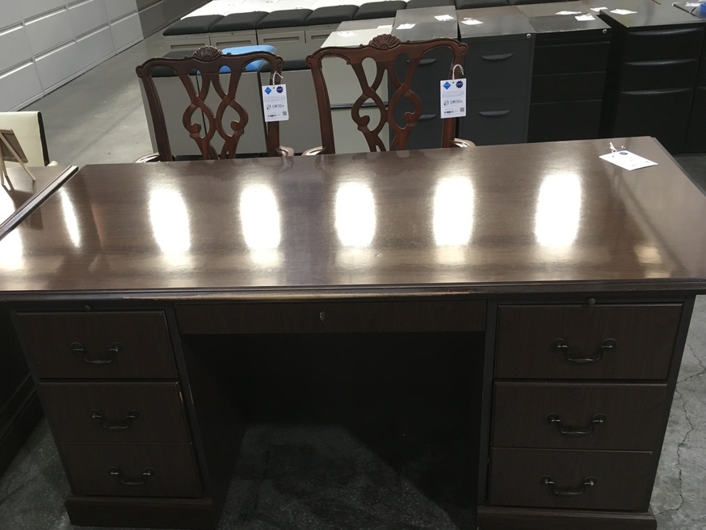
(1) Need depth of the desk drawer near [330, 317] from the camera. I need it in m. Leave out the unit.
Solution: 2.20
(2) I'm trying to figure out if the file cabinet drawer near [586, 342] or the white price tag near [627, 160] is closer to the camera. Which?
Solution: file cabinet drawer
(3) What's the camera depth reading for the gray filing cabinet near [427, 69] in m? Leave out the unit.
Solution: 4.33
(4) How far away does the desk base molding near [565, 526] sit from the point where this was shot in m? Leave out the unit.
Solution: 2.45
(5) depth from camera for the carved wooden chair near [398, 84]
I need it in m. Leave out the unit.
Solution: 3.08
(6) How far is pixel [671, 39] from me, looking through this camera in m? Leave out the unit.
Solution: 4.34
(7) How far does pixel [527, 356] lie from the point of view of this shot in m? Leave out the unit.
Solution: 2.23
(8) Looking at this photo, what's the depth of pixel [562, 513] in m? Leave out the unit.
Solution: 2.44
